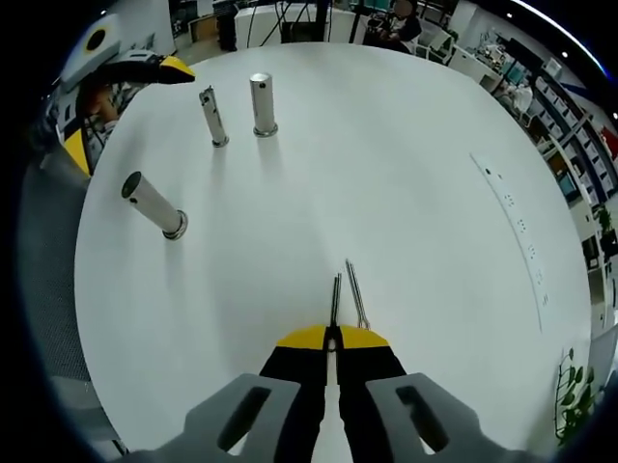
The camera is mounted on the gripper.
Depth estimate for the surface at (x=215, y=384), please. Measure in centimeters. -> 10.2 cm.
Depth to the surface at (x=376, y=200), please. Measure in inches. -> 6.7 in.
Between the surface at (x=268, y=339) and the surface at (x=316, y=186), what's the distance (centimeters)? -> 12.4 cm.
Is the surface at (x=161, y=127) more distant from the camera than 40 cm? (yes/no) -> No.
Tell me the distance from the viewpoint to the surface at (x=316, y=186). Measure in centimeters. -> 16.9 cm.
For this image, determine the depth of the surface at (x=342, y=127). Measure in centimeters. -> 20.2 cm.
